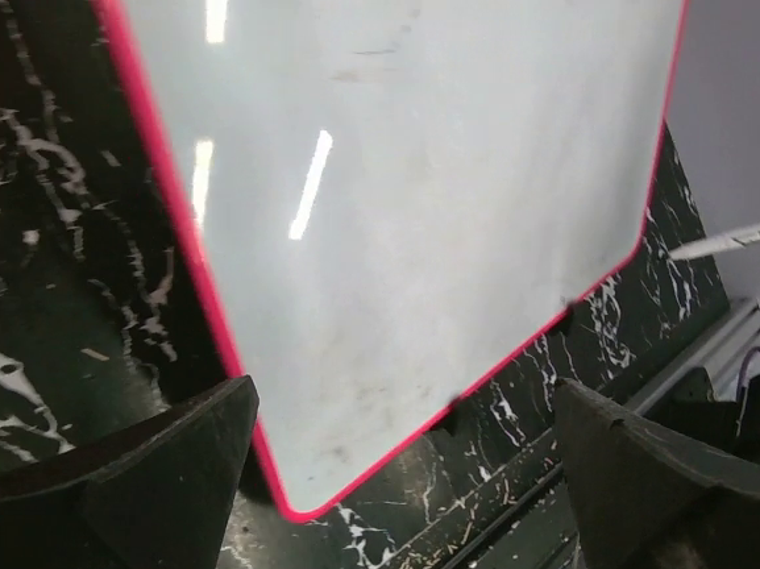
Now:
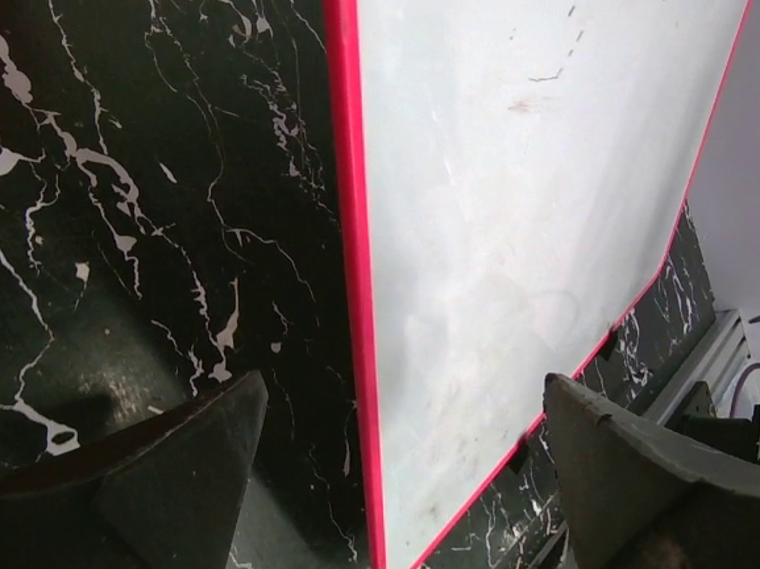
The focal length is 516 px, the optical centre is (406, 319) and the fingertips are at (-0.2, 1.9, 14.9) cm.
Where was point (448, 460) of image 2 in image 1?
[345, 404]
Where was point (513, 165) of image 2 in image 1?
[353, 130]
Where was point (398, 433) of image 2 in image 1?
[263, 366]
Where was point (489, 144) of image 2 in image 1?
[312, 110]
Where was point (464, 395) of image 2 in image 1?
[352, 343]
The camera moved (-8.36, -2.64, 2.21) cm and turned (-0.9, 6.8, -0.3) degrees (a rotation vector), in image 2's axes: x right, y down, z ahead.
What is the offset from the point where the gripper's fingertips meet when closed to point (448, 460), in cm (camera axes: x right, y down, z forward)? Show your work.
Same point in image 1: (345, 404)
Lens distortion: small
With the camera's turn undone = (345, 404) rotated by (0.9, -6.8, 0.3) degrees = (282, 397)
Disparity in x = 282 - 448 = -166 px
Pixels from centre = 282 - 406 = -124 px
Depth = (focal length * move right - pixels from centre * move ahead) / disparity = (516 * (-8.36) - (-124) * 2.21) / (-166) = (-4313.76 - (-274.04)) / (-166) = -4039.72 / (-166) = 24.3 cm
Right of the camera = (x - centre x) * depth / focal length = (448 - 406) * 24.3 / 516 = 2.0 cm
Down from the camera = (y - centre y) * depth / focal length = (460 - 319) * 24.3 / 516 = 6.6 cm
From the fingertips = (right, down, depth) - fingertips = (2.0, 6.6, 24.3) - (-0.2, 1.9, 14.9) = (2.2, 4.7, 9.4) cm
Is that point where the fingertips would close? no
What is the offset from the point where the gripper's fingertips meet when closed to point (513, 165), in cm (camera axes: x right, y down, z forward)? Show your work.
Same point in image 1: (353, 130)
Lens distortion: small
With the camera's turn undone = (353, 130) rotated by (0.9, -6.8, 0.3) degrees = (291, 117)
Disparity in x = 291 - 513 = -222 px
Pixels from centre = 291 - 406 = -115 px
Depth = (focal length * move right - pixels from centre * move ahead) / disparity = (516 * (-8.36) - (-115) * 2.21) / (-222) = (-4313.76 - (-254.15)) / (-222) = -4059.61 / (-222) = 18.3 cm
Right of the camera = (x - centre x) * depth / focal length = (513 - 406) * 18.3 / 516 = 3.8 cm
Down from the camera = (y - centre y) * depth / focal length = (165 - 319) * 18.3 / 516 = -5.5 cm
From the fingertips = (right, down, depth) - fingertips = (3.8, -5.5, 18.3) - (-0.2, 1.9, 14.9) = (4.0, -7.4, 3.4) cm
Is that point where the fingertips would close? no
